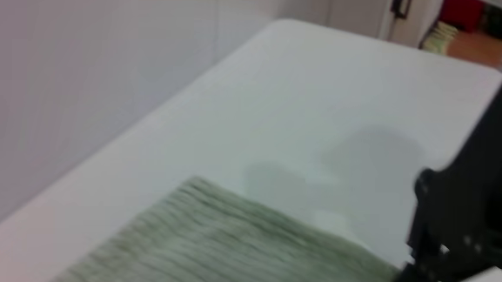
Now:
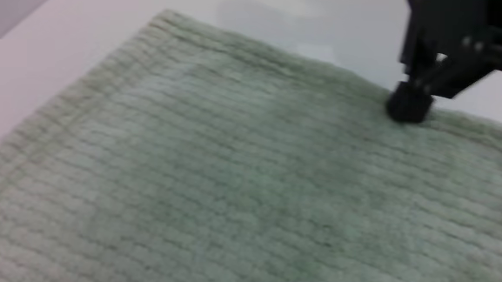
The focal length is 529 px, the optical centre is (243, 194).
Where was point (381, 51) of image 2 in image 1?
[389, 227]
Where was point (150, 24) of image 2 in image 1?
[178, 189]
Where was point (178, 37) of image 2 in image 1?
[203, 203]
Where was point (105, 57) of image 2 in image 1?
[136, 219]
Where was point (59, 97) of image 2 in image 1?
[90, 256]
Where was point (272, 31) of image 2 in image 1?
[289, 201]
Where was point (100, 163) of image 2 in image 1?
out of view
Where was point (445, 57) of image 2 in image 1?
[447, 250]
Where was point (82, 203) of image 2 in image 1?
out of view
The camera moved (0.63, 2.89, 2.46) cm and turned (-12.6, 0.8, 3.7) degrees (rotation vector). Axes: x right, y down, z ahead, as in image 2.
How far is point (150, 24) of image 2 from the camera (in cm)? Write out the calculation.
In image 1: (178, 189)
Lens distortion: small
Without the rotation = (178, 189) rotated by (12.6, -0.8, -3.7) degrees = (165, 75)
Shift in y = 75 − 24 = 51 px
Pixels from centre = 75 − 194 = -119 px
Depth = (focal length × move down − pixels from centre × move ahead) / shift = (529 × 2.89 − (-119) × 2.46) / 51 = (1528.81 − (-292.74)) / 51 = 1821.55 / 51 = 35.7 cm
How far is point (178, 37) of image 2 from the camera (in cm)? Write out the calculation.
In image 1: (203, 203)
Lens distortion: small
Without the rotation = (203, 203) rotated by (12.6, -0.8, -3.7) degrees = (192, 88)
Shift in y = 88 − 37 = 51 px
Pixels from centre = 88 − 194 = -106 px
Depth = (focal length × move down − pixels from centre × move ahead) / shift = (529 × 2.89 − (-106) × 2.46) / 51 = (1528.81 − (-260.76)) / 51 = 1789.57 / 51 = 35.1 cm
